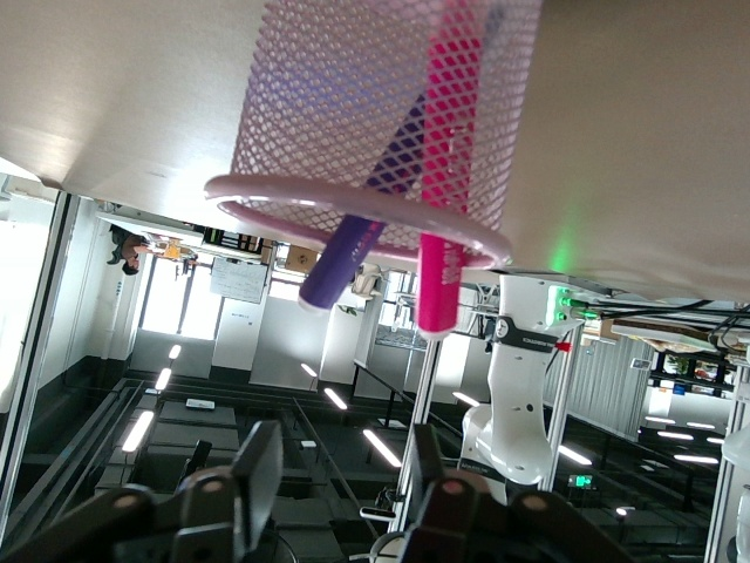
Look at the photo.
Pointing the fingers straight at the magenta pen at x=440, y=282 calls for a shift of 2.9 cm to the right and 6.3 cm up.
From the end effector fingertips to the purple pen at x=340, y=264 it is 7.6 cm.
